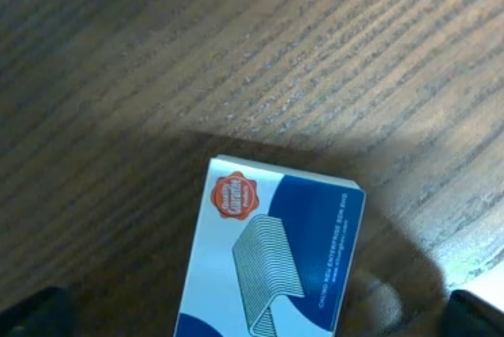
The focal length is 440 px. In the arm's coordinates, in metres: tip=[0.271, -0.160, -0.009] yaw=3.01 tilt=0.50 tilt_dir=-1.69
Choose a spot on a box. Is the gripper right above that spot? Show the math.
Box: pixel (279, 223)
Where the gripper would land: (249, 312)
Offset right in the picture ≈ 0.005 m
Offset up in the picture ≈ 0.021 m
Picture right, in the arm's axes = (cos(yaw), sin(yaw)) = (cos(3.01), sin(3.01)) = (-0.991, 0.131)
Picture up, in the arm's axes = (-sin(yaw), cos(yaw)) = (-0.131, -0.991)
Move = offset right · picture right + offset up · picture up = 0.005 · (-0.991, 0.131) + 0.021 · (-0.131, -0.991) = (-0.008, -0.020) m
Goal = tip + move = (0.271, -0.160) + (-0.008, -0.020) = (0.263, -0.180) m
Distance to move = √((-0.008)² + (-0.020)²) = 0.022 m
Lined up (within 0.02 m)? 0.022 ≥ 0.02, so no
